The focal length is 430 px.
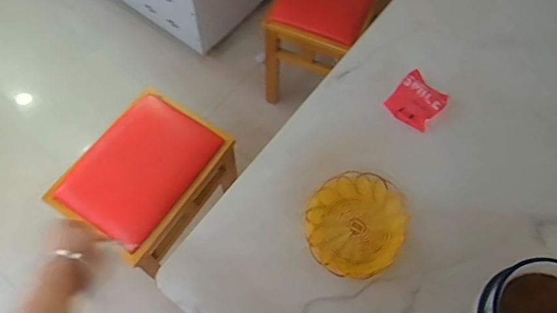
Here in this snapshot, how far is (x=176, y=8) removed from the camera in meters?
1.581

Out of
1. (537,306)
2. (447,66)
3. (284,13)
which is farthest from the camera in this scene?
(284,13)

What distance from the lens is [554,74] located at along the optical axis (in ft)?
3.317

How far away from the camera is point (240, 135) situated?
185.1 cm

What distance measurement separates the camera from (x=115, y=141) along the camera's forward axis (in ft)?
3.709

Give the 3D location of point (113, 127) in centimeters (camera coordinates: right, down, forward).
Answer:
(-43.1, -7.6, 113.2)

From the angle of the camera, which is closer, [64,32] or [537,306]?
[537,306]

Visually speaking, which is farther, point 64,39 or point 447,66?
point 64,39

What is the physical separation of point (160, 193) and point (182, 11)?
74.1 cm

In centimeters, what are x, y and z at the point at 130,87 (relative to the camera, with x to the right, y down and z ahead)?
(-71.5, -33.3, 209.3)

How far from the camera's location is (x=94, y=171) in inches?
43.17

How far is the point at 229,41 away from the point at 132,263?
1.138 m

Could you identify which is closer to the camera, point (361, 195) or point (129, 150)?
point (361, 195)

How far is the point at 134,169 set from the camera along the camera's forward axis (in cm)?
114.7

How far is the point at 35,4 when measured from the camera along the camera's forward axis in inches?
77.84

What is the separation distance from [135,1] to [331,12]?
0.807m

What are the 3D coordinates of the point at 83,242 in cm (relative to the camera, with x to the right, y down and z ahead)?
(-23.9, 10.6, 53.1)

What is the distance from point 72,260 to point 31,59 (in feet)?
6.316

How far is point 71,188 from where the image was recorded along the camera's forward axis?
1062 millimetres

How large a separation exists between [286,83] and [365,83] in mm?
761

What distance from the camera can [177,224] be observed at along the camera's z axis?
45.47 inches

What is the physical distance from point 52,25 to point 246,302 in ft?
6.092

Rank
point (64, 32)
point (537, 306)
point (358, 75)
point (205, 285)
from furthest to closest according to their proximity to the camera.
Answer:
point (64, 32) → point (358, 75) → point (205, 285) → point (537, 306)
